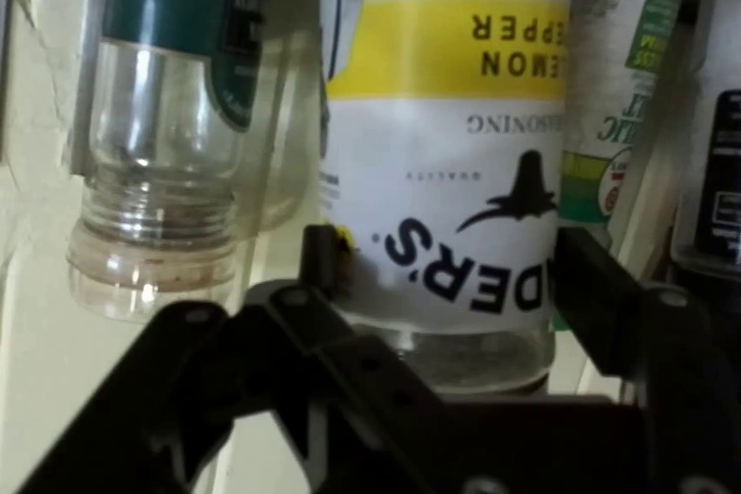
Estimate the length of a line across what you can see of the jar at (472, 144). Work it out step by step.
True span ≈ 5.7 cm
Opposite edges: (324, 144), (562, 144)
Span in pixels = 562 − 324 = 238 px
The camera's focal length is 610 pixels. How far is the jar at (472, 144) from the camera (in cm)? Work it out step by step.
Depth = focal length × true span ÷ span in pixels = 610 × 5.7 ÷ 238 = 14.6 cm
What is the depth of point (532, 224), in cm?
14.2
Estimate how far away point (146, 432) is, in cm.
8.6
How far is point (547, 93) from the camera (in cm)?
14.1
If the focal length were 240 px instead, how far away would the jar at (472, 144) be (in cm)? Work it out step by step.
Depth = focal length × true span ÷ span in pixels = 240 × 5.7 ÷ 238 = 5.7 cm
